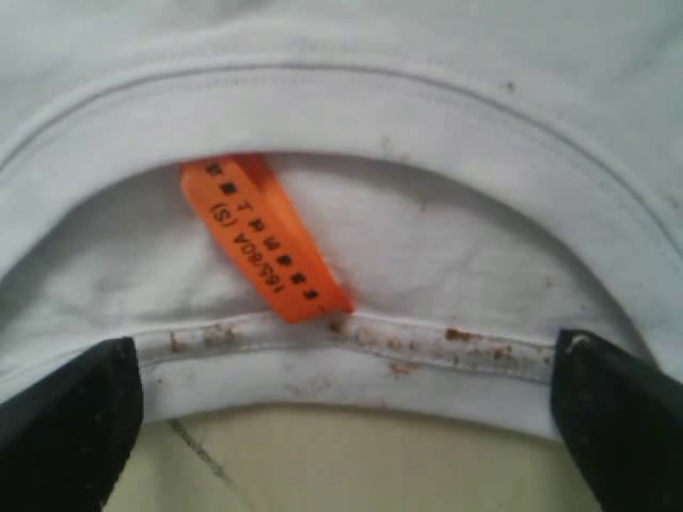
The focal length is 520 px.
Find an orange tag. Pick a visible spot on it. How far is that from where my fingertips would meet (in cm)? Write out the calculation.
Where the fingertips would meet: pixel (346, 372), depth ~ 12.0 cm
Orange tag: pixel (236, 194), depth ~ 11.1 cm
Ahead = object depth - fingertip depth = 11.1 - 12.0 = -0.9 cm
Right of the fingertips ~ -2.3 cm
Down from the fingertips ~ -4.0 cm
Total distance = sqrt(ahead**2 + right**2 + down**2) = sqrt((-0.9)**2 + (-2.3)**2 + (-4.0)**2) = 4.7 cm
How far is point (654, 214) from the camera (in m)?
0.112
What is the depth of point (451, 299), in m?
0.120
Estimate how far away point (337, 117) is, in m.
0.108
